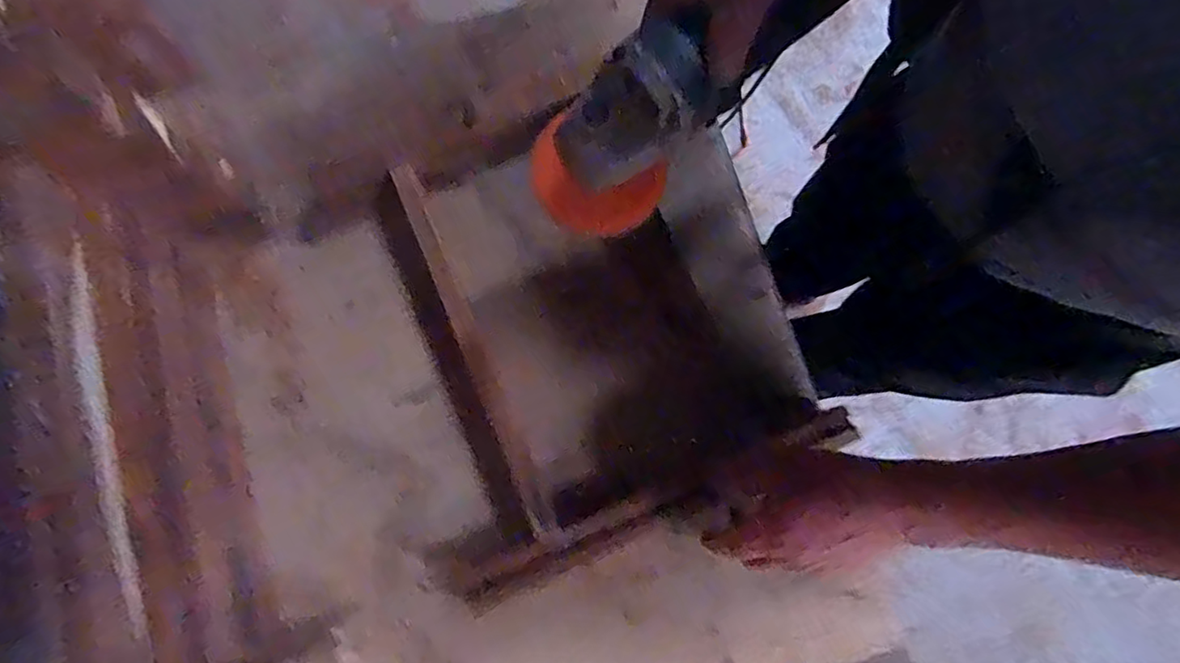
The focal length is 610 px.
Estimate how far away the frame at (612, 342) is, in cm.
52.6
